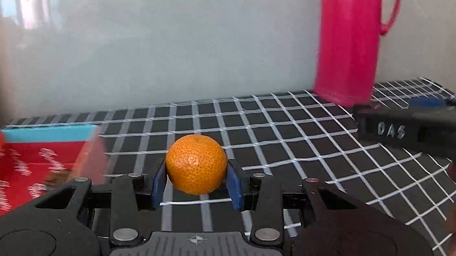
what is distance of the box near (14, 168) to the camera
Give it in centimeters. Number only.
27.7

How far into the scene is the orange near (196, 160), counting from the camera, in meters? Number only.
0.129

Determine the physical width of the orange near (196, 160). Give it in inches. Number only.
1.4

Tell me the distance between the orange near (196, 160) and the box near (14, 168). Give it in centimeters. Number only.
31.8

